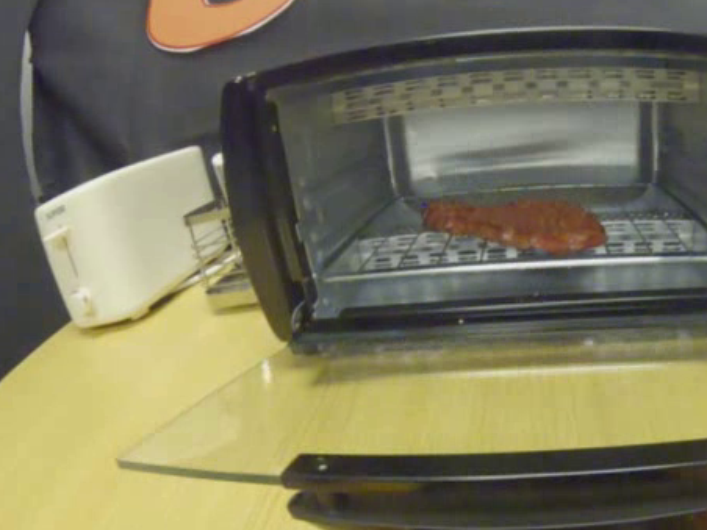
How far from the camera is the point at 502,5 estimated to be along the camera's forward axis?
0.557m

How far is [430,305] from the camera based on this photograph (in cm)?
28.7

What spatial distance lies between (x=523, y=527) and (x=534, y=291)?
21.0 cm

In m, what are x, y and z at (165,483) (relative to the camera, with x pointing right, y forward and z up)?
(-0.114, 0.234, -0.120)

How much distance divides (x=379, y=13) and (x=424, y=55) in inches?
17.91

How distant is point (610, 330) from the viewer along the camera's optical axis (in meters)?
0.241

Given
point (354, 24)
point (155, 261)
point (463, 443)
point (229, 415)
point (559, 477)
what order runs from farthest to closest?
1. point (354, 24)
2. point (155, 261)
3. point (229, 415)
4. point (463, 443)
5. point (559, 477)

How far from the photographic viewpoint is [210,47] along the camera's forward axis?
2.164ft

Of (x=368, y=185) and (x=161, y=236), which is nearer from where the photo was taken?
(x=368, y=185)

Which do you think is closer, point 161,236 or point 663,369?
point 663,369

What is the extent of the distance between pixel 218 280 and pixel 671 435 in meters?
0.416

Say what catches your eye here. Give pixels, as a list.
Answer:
- black toaster oven [543,182]
- white toaster [124,233]

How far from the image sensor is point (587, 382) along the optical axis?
0.765 ft

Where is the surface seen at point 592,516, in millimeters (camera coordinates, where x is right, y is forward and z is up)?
(44, 79, -57)

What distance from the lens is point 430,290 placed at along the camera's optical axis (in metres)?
0.301

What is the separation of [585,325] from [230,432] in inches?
8.31

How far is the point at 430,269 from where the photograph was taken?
305 mm

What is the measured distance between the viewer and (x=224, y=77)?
66.7cm
